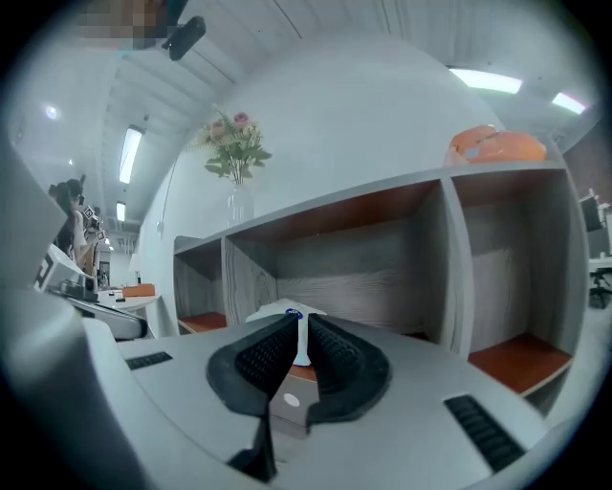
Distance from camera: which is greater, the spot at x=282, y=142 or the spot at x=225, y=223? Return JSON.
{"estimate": "spot at x=225, y=223"}
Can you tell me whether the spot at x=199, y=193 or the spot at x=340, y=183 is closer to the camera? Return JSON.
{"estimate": "spot at x=340, y=183"}
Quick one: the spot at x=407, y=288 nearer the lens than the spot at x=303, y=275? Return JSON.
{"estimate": true}
